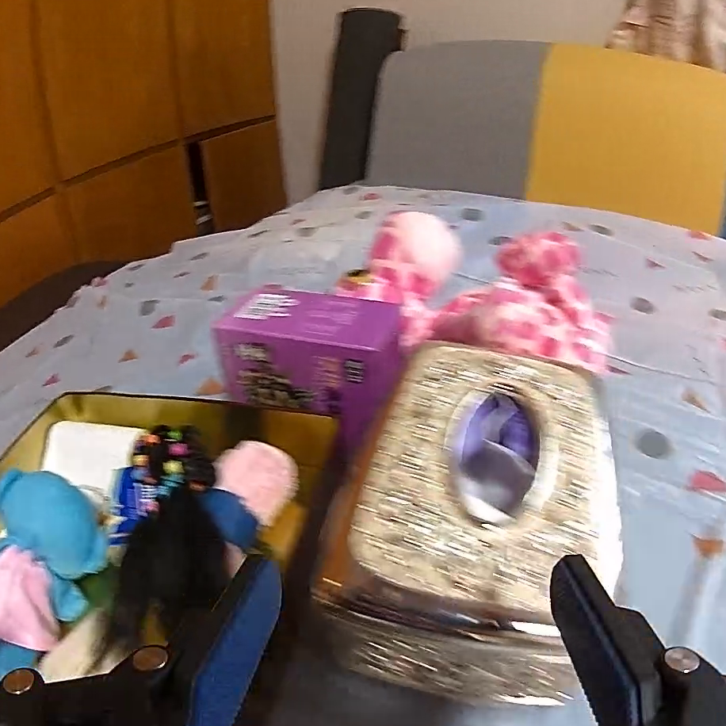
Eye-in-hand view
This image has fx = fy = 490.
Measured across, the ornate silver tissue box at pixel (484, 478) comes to 4.6 inches.
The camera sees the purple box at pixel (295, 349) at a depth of 11.6 inches.
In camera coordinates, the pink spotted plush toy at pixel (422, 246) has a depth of 14.4 inches.
